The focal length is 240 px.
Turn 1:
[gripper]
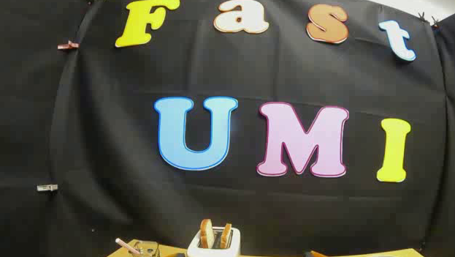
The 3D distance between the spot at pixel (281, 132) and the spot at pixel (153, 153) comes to forty-eight centimetres.
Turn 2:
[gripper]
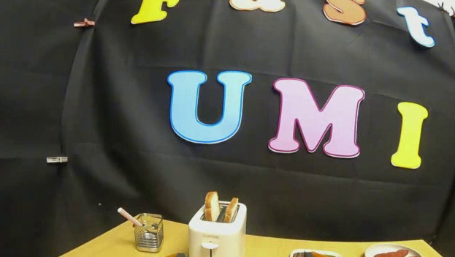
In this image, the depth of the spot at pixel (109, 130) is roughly eighty-eight centimetres.
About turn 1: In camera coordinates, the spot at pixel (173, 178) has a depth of eighty-four centimetres.
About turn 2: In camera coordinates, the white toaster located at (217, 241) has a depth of forty-three centimetres.
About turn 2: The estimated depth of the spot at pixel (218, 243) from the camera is forty-three centimetres.
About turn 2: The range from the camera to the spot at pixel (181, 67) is eighty-nine centimetres.
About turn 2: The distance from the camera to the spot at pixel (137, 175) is eighty-five centimetres.
